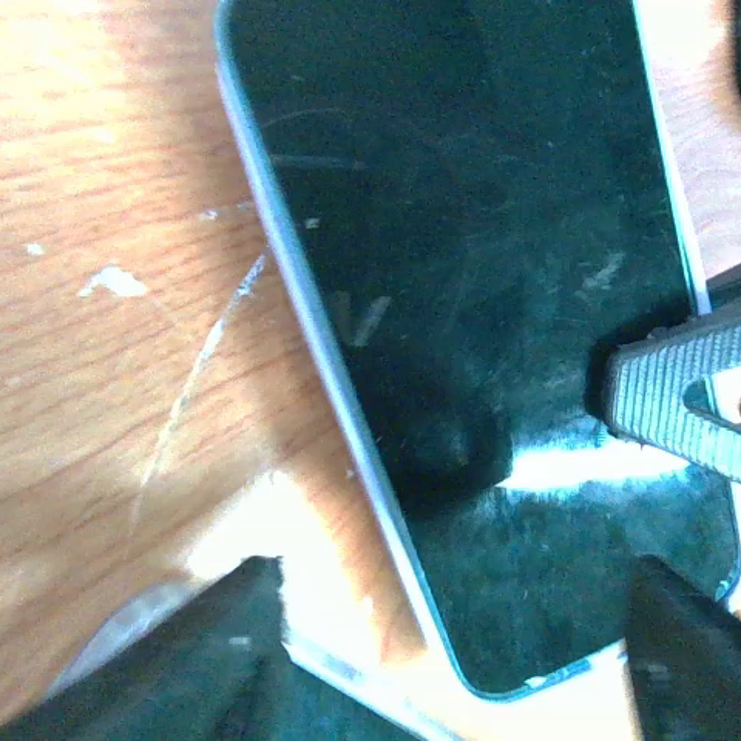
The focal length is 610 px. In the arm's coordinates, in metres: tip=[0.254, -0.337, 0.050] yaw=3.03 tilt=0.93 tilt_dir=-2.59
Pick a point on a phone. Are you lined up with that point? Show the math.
Phone: pixel (454, 162)
Spot straight below the gripper: (308, 554)
Error right in the image ≈ 0.004 m
Error up in the image ≈ 0.073 m
Image right, in the arm's axes = (cos(yaw), sin(yaw)) = (cos(3.03), sin(3.03)) = (-0.994, 0.111)
Image up, in the arm's axes = (-sin(yaw), cos(yaw)) = (-0.111, -0.994)
Move = error right · image right + error up · image up = 0.004 · (-0.994, 0.111) + 0.073 · (-0.111, -0.994) = (-0.012, -0.072) m
Target = tip + move = (0.254, -0.337) + (-0.012, -0.072) = (0.242, -0.409) m
Length of the move = √((-0.012)² + (-0.072)²) = 0.073 m
Lined up (within 0.02 m)? 0.073 ≥ 0.02, so no
